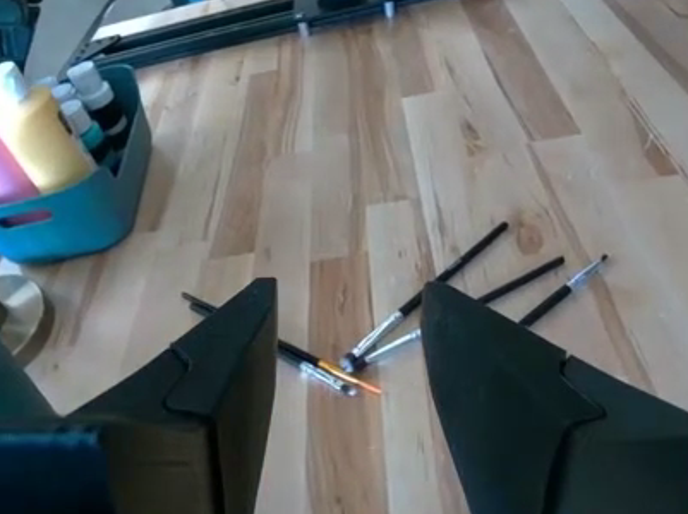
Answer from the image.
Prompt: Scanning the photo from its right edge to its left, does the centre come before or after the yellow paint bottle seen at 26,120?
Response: before

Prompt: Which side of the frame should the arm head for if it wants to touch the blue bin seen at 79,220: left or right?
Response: left

